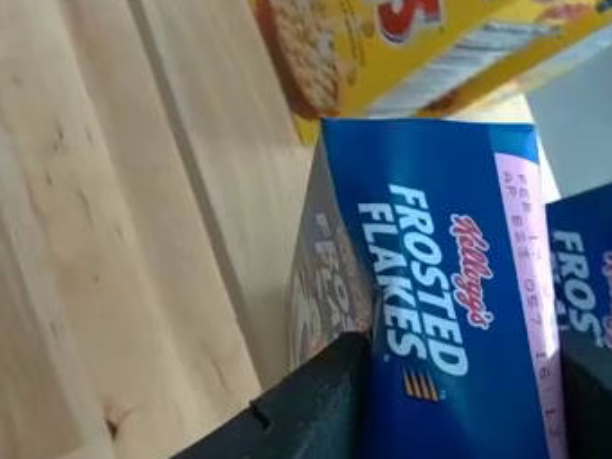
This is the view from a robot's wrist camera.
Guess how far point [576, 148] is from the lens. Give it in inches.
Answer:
80.0 in.
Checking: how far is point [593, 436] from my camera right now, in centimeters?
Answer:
7.6 cm.
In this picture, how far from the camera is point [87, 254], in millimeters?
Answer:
338 mm.
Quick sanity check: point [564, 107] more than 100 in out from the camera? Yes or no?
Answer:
No.
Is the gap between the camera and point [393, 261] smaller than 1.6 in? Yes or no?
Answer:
No.
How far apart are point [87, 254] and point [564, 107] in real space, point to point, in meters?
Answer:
2.075 m.
